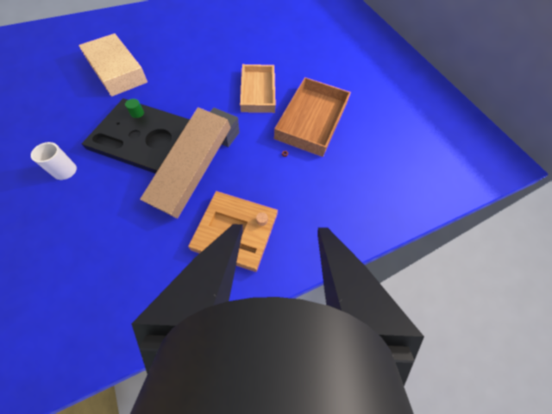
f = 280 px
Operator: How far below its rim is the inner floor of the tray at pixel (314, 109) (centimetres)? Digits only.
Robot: 2
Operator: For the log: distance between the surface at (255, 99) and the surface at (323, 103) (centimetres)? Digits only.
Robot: 13
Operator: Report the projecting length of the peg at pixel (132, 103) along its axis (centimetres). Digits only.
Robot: 2
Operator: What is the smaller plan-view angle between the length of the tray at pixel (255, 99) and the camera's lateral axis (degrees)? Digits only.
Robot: 89
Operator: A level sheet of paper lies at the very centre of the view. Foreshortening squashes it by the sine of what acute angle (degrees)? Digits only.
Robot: 62
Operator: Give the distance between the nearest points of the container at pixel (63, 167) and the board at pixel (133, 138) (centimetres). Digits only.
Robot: 3
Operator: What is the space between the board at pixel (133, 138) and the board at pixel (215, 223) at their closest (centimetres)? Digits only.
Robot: 10
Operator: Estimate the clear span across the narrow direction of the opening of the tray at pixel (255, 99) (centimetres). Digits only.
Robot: 6
